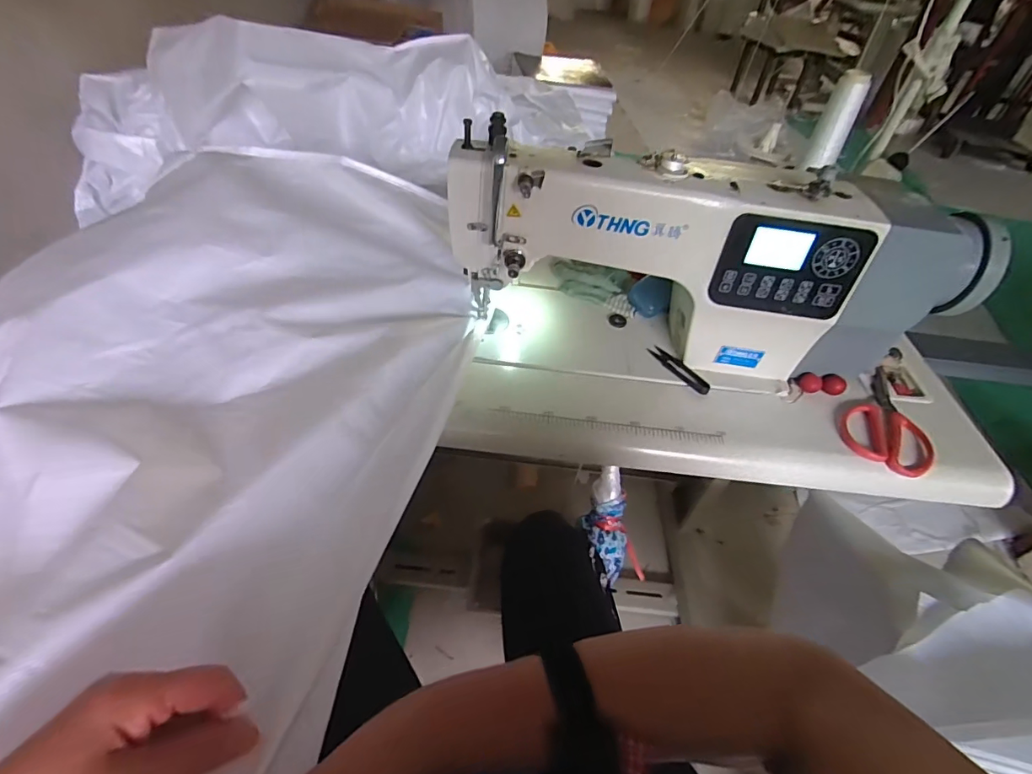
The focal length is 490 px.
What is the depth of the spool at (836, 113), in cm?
83.1
